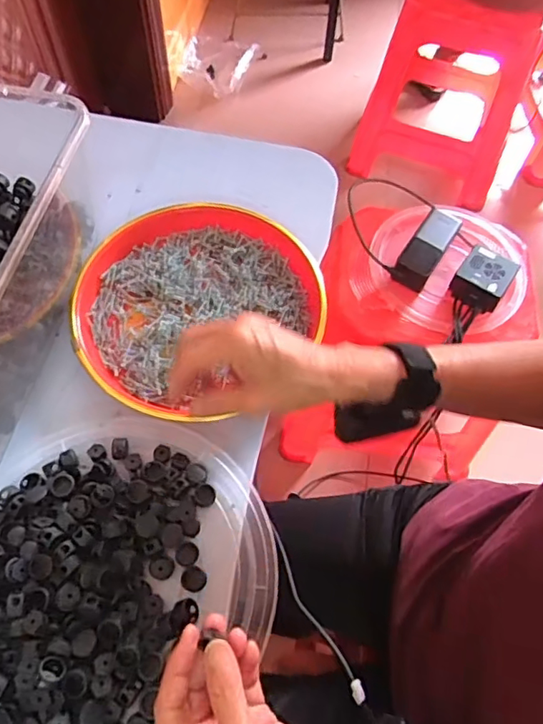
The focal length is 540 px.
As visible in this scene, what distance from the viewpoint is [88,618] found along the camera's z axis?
0.366 m

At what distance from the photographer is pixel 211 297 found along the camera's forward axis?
506 millimetres

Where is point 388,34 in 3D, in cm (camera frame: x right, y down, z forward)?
(39.2, -110.2, 177.2)

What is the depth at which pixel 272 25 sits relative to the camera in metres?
1.866

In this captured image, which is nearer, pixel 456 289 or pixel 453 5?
pixel 456 289

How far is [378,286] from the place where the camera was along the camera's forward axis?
2.671ft

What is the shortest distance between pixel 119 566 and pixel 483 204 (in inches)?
60.00

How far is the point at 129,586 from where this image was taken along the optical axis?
387mm

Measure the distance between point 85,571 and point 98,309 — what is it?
0.227m

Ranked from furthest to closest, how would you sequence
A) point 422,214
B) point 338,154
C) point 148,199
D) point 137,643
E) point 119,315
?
point 338,154
point 422,214
point 148,199
point 119,315
point 137,643

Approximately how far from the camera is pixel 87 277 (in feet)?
1.665

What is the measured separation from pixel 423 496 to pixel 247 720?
33.4cm

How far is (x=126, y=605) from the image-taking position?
0.380 meters

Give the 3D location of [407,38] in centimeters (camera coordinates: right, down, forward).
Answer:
(31.8, -75.7, 123.2)

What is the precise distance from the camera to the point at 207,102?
1693 mm

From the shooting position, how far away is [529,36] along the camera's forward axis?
3.972ft

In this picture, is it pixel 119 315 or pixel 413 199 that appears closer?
pixel 119 315

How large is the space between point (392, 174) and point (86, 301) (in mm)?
1238

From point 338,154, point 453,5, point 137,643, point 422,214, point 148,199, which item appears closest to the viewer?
point 137,643

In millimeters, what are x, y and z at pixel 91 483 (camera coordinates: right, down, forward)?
(-136, 92, 417)

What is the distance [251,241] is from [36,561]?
0.328m

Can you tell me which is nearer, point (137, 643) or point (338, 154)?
point (137, 643)

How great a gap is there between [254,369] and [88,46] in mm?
1377
